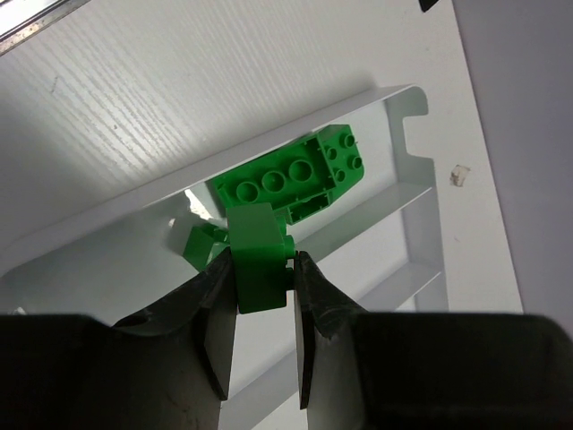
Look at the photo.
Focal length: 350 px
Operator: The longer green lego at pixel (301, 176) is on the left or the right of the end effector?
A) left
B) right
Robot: B
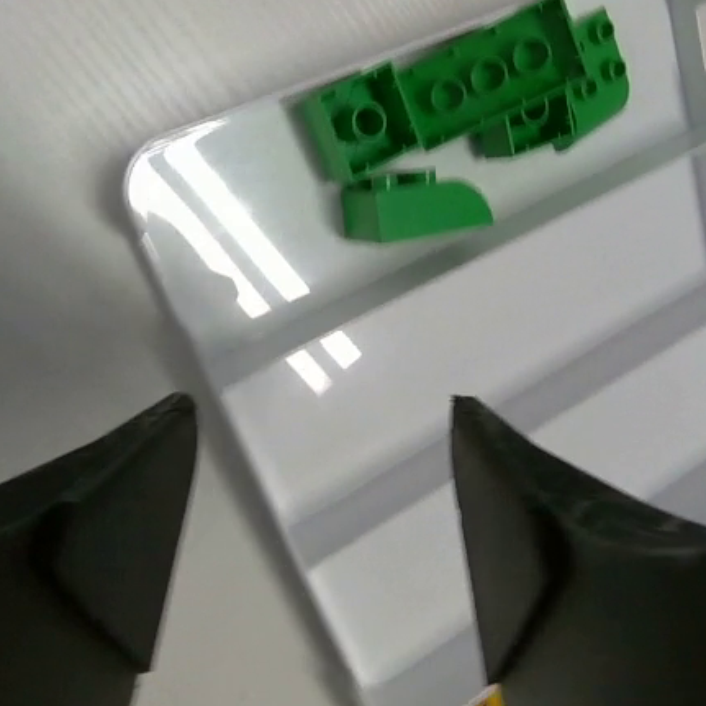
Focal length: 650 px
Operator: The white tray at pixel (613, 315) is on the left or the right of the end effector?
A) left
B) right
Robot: B
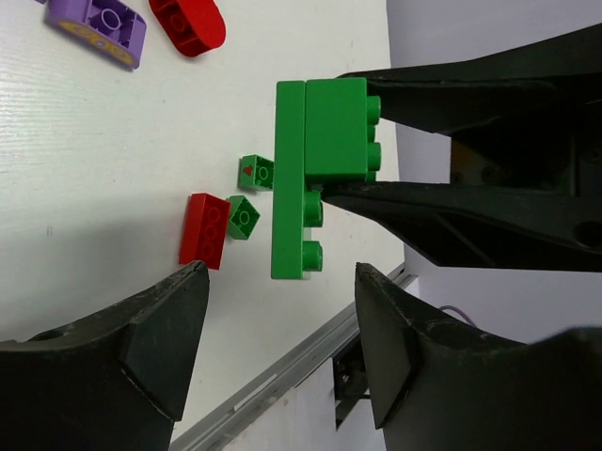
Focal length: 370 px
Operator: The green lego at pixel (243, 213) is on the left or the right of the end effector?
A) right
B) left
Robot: B
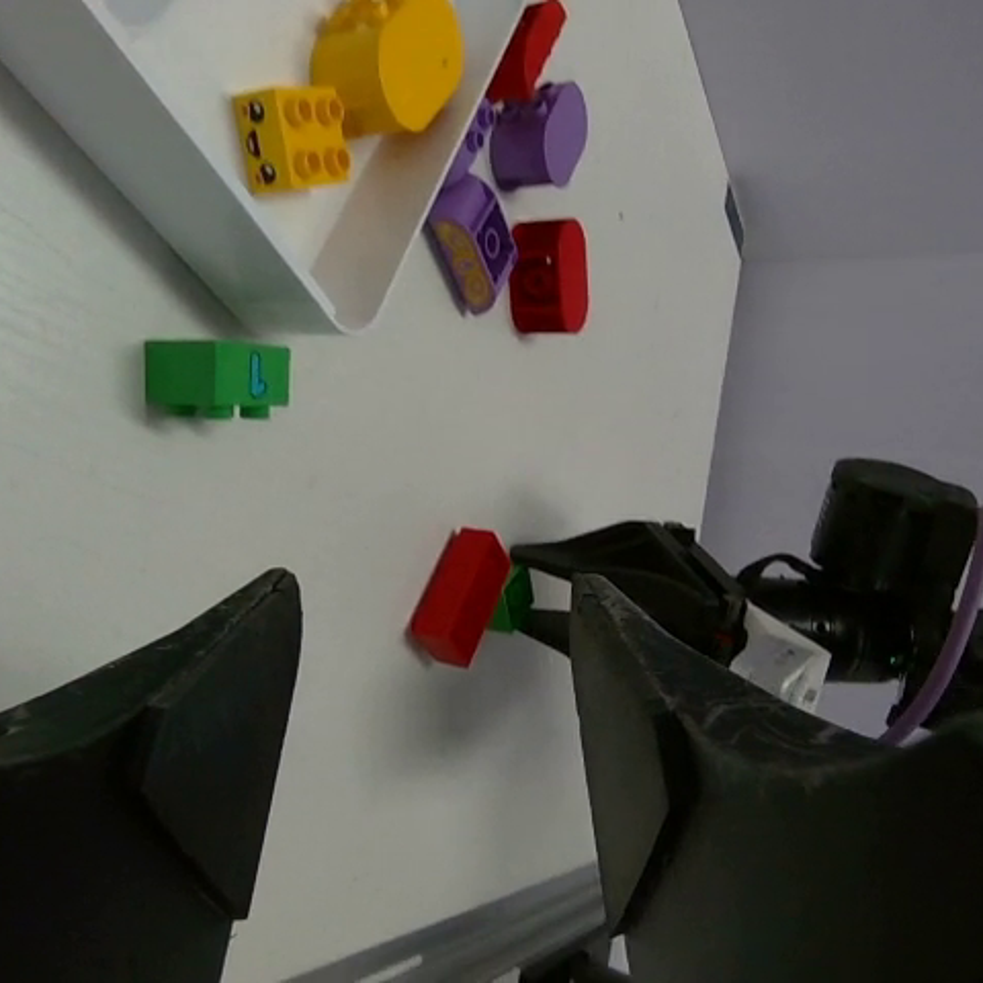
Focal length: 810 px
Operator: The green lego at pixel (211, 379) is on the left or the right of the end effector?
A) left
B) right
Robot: A
